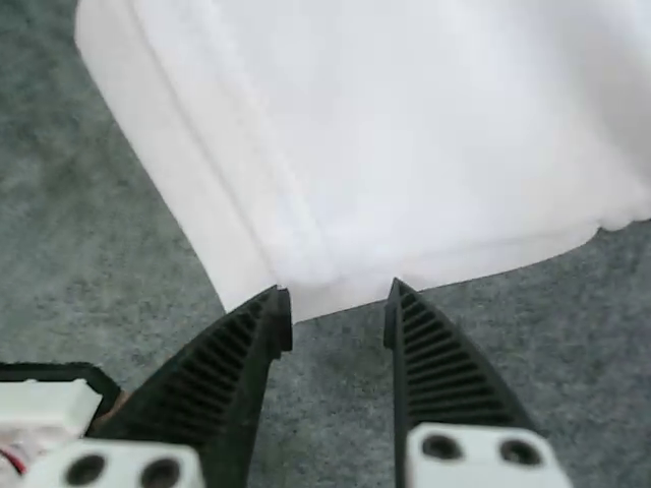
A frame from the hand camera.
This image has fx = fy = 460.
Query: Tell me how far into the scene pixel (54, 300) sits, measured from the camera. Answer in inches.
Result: 5.2 in.
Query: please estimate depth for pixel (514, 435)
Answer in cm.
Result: 7.7 cm.
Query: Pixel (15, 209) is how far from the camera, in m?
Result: 0.121 m.
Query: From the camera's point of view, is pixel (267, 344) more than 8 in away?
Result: No.
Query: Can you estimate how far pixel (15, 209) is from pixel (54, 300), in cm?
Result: 2.8 cm.
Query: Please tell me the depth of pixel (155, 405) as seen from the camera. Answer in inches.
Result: 3.4 in.
